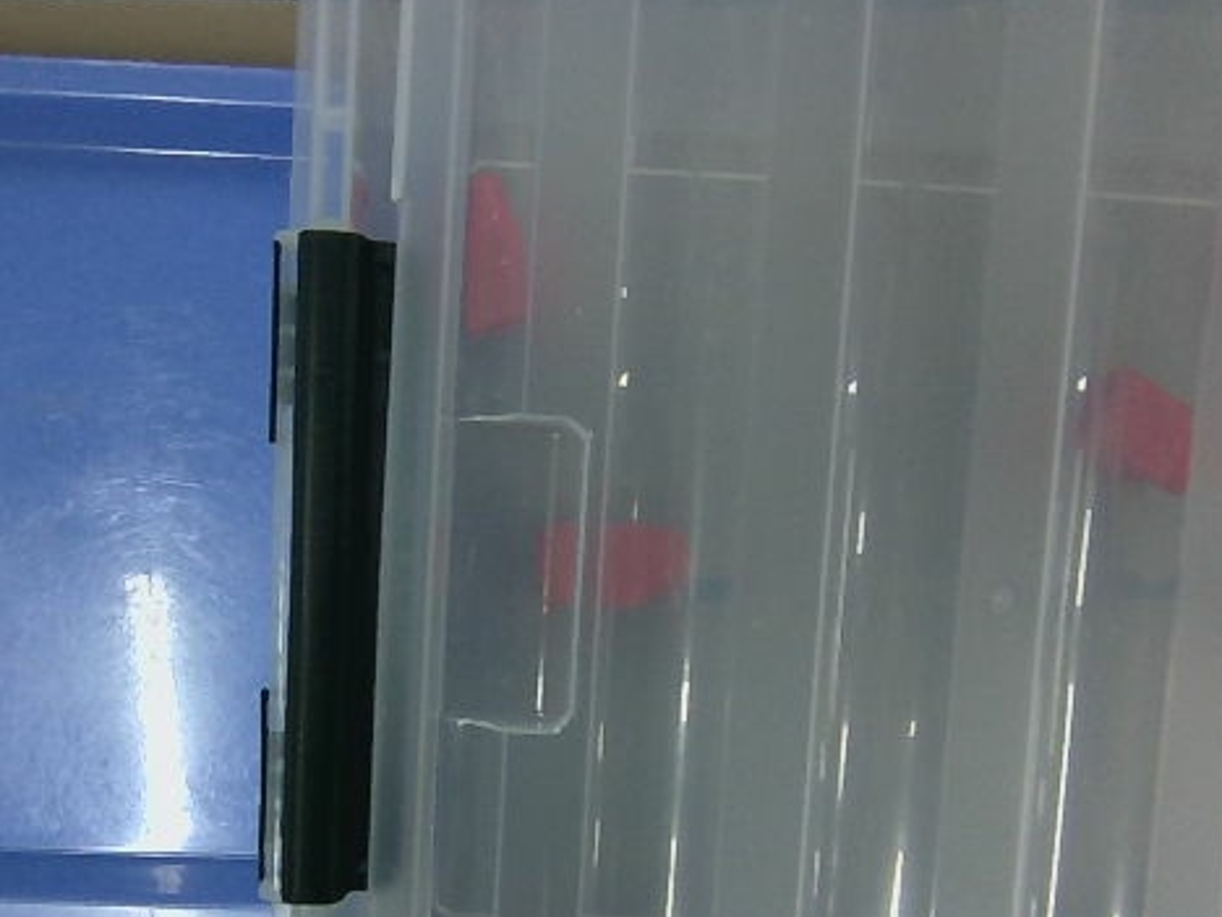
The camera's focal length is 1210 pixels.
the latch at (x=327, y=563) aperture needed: 27mm
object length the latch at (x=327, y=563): 177mm
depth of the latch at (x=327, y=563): 317mm
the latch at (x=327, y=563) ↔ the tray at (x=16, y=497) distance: 223mm
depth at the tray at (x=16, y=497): 484mm
